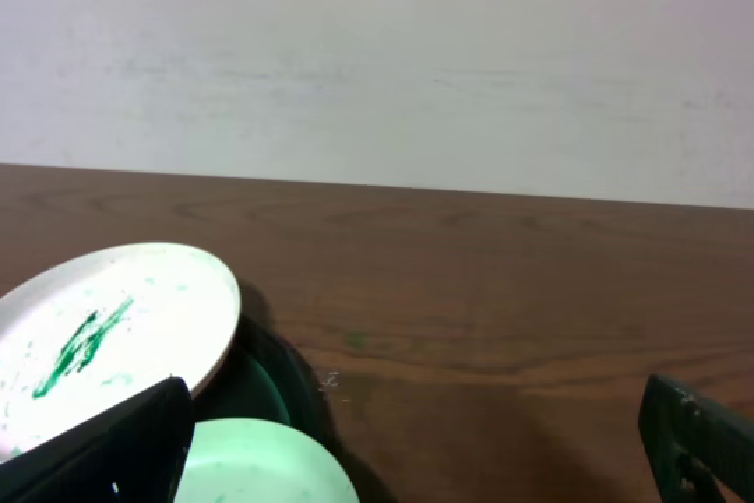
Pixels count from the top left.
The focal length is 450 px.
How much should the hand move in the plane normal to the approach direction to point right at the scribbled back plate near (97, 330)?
Left by 22.7cm and down by 11.8cm.
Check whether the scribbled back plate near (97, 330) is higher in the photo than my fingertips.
Yes.
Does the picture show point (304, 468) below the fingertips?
Yes.
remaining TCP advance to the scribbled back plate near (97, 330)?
19.9cm.
